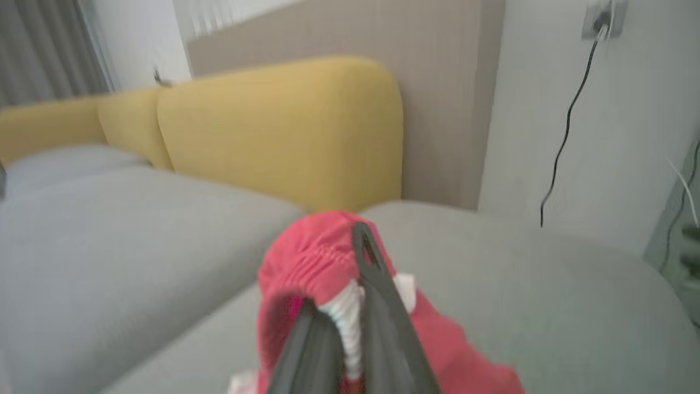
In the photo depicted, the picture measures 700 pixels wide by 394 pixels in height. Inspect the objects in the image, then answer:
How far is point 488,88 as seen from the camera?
31.35 inches

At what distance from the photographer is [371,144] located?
0.684m

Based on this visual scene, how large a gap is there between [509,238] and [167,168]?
155.9 centimetres

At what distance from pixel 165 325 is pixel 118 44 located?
2609 millimetres

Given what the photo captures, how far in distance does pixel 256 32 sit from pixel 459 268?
3.837 ft

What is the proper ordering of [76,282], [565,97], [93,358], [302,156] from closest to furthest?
[93,358]
[76,282]
[302,156]
[565,97]

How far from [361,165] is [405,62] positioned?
13.52 inches

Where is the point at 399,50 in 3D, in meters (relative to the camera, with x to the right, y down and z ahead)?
(0.139, -0.450, 0.749)

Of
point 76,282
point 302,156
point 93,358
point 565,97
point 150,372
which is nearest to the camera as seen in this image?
point 150,372

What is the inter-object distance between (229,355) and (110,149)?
6.530ft

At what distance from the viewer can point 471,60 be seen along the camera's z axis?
2.143 ft

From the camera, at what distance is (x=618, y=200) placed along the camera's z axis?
77.2 cm

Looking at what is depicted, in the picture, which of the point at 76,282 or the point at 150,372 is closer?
the point at 150,372

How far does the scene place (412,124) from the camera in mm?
811

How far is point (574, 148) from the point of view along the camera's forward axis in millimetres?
793

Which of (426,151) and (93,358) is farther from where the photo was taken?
(426,151)

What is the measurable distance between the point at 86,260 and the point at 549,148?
1223 millimetres

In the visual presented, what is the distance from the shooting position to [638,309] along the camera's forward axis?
296 millimetres

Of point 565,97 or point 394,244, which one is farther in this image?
point 565,97

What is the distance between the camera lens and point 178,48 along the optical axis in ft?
4.768

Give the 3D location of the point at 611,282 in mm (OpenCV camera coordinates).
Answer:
(342, 97, 336)

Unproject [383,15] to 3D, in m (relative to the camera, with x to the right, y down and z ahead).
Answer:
(0.093, -0.545, 0.737)

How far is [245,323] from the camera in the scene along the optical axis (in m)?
0.317
